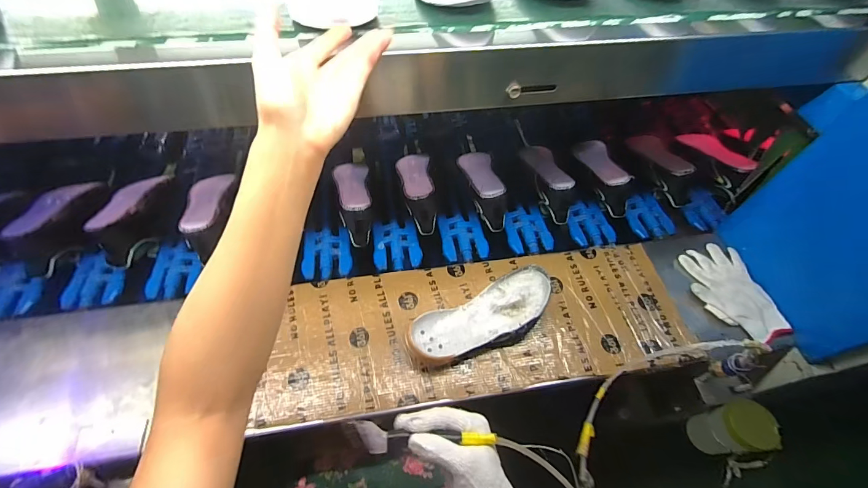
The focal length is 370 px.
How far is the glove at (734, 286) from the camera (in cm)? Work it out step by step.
Endpoints: (695, 250), (763, 342)
Actual size ≈ 20.8 cm
Apparent size = √((763 - 695)² + (342 - 250)²) = 114 px
Depth = focal length · actual size / apparent size = 370 · 20.8 / 114 = 67.5 cm
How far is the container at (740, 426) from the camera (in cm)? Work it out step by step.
Endpoints: (686, 431), (779, 424)
Actual size ≈ 16.3 cm
Apparent size = √((779 - 686)² + (431 - 424)²) = 93 px
Depth = focal length · actual size / apparent size = 370 · 16.3 / 93 = 64.8 cm
